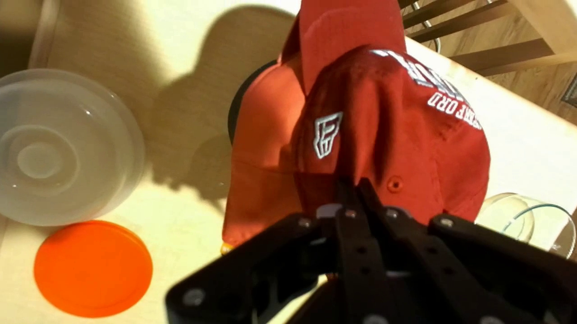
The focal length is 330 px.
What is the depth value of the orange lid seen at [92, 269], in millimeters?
484 mm

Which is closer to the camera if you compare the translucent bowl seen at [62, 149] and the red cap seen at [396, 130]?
the red cap

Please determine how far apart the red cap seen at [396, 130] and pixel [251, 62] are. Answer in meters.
0.326 m

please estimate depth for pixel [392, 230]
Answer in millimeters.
116 mm

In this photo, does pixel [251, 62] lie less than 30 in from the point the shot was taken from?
yes

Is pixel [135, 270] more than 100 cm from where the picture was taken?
no

